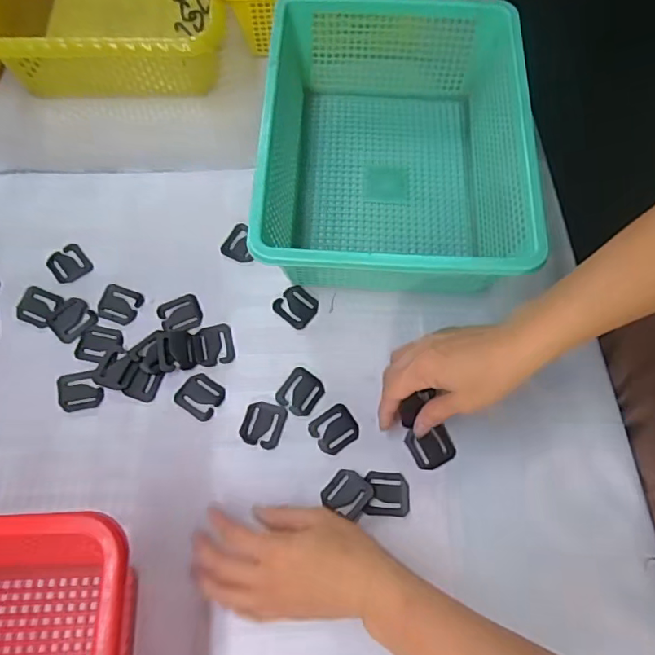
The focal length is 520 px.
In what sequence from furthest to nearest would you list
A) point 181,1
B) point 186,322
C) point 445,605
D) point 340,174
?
point 181,1 → point 340,174 → point 186,322 → point 445,605

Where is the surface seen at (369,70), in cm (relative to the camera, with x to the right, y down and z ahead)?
(4.6, -28.3, 57.0)

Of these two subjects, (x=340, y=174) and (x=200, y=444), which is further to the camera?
(x=340, y=174)

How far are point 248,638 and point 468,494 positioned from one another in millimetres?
207

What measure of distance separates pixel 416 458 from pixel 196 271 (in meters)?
0.273

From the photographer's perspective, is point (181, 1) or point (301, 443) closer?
point (301, 443)

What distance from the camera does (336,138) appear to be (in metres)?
0.570

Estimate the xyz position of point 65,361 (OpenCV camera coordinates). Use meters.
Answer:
(-0.239, 0.031, 0.472)

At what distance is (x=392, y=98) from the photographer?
58.9cm

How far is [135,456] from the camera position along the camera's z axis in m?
0.442

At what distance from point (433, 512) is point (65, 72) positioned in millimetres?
562

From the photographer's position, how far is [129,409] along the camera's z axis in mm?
457

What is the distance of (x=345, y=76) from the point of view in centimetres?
57.7

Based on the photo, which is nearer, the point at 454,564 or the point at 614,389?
the point at 454,564

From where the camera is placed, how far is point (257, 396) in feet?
1.528

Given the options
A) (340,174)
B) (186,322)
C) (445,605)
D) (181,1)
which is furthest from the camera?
(181,1)

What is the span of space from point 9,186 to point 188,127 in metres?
0.196

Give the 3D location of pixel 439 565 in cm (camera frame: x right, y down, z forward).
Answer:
(8.9, 19.0, 41.3)

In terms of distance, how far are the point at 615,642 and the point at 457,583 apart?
12.3cm

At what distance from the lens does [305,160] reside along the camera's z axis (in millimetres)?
557

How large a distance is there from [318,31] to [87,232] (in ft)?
1.028

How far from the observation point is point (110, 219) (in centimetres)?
52.9

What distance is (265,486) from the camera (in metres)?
0.431
